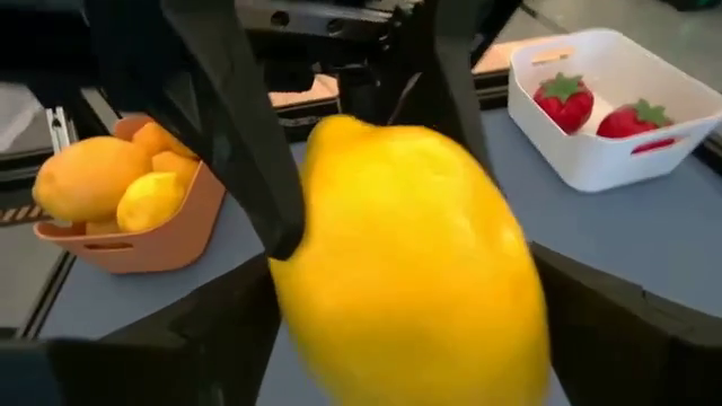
<question>If the red strawberry seen at (562, 96) were nudged slightly to the left in the image, would the gap between it and the lemon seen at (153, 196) in the photo shrink?</question>
<answer>yes</answer>
<question>In pixel coordinates, is x of the red strawberry seen at (562, 96) minus x of the lemon negative or positive?</question>
<answer>positive</answer>
<question>In OpenGL-style texture coordinates with v = 0 at the bottom of the image, which has the greater v, the lemon or the red strawberry seen at (562, 96)?</question>
<answer>the red strawberry</answer>
